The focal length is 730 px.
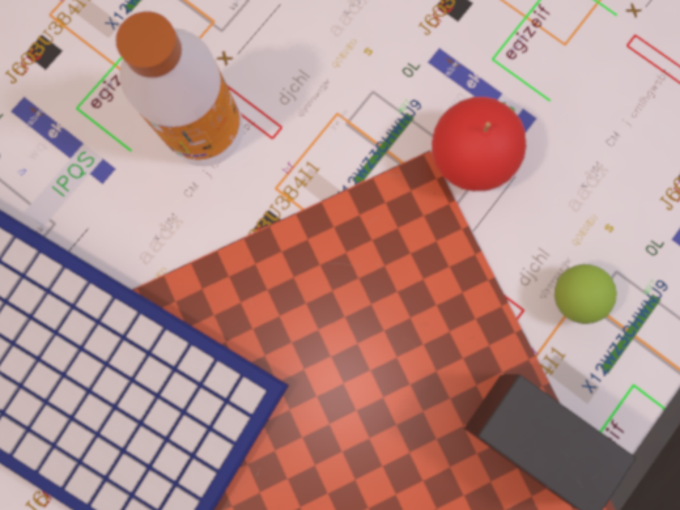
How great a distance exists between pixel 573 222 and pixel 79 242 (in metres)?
0.33

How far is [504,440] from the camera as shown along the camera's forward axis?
0.40m

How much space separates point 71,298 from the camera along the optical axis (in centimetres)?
46.3

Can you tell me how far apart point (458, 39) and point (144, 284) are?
27.0 centimetres

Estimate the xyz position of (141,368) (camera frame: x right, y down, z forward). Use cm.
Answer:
(-12.3, 7.0, 45.7)

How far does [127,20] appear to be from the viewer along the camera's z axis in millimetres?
370

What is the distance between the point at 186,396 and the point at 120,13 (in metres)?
0.27

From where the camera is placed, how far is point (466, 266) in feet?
1.55

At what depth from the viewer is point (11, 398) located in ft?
1.50

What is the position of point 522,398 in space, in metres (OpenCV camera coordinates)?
(0.101, 0.079, 0.399)

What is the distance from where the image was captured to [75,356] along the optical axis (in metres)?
0.46

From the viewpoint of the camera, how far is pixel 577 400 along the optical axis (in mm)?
459

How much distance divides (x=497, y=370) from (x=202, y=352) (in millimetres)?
187

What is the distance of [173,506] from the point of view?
440mm

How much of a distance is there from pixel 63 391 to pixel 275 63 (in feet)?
0.84

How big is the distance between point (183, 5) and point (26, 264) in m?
0.21

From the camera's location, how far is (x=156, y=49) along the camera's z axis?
14.46 inches

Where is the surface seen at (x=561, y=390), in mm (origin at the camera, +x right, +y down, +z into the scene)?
(142, 87, 460)
